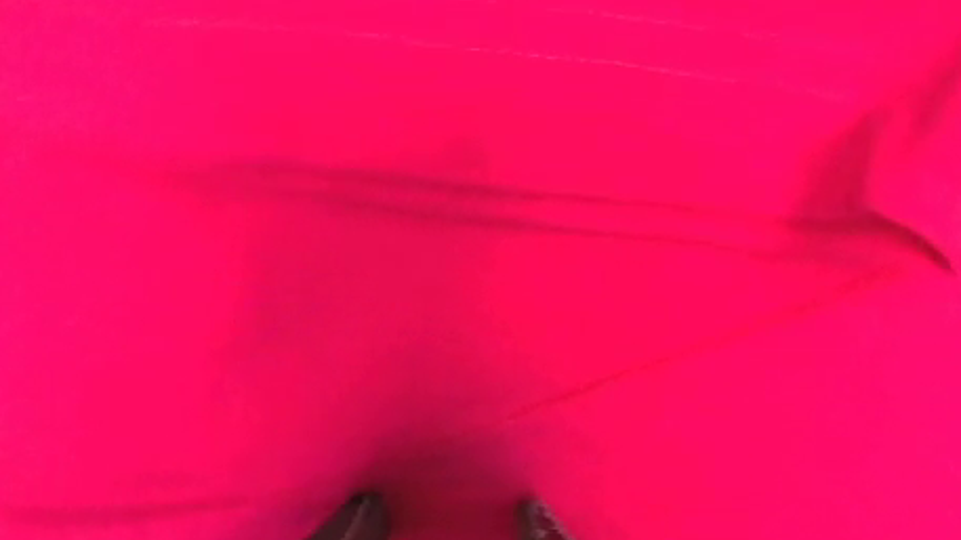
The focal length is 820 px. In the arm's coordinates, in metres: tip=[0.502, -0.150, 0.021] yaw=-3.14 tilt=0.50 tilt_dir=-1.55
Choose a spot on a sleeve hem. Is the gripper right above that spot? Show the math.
Sleeve hem: pixel (943, 244)
Spot straight below the gripper: (447, 511)
Offset right in the image ≈ 0.081 m
Offset up in the image ≈ 0.050 m
Image right, in the arm's axes = (cos(yaw), sin(yaw)) = (cos(-3.14), sin(-3.14)) = (-1.000, -0.002)
Image up, in the arm's axes = (-sin(yaw), cos(yaw)) = (0.002, -1.000)
Move = offset right · image right + offset up · image up = 0.081 · (-1.000, -0.002) + 0.050 · (0.002, -1.000) = (-0.081, -0.050) m
Goal = tip + move = (0.502, -0.150) + (-0.081, -0.050) = (0.421, -0.200) m
Length of the move = √((-0.081)² + (-0.050)²) = 0.095 m
Lined up (within 0.02 m)? 0.095 ≥ 0.02, so no
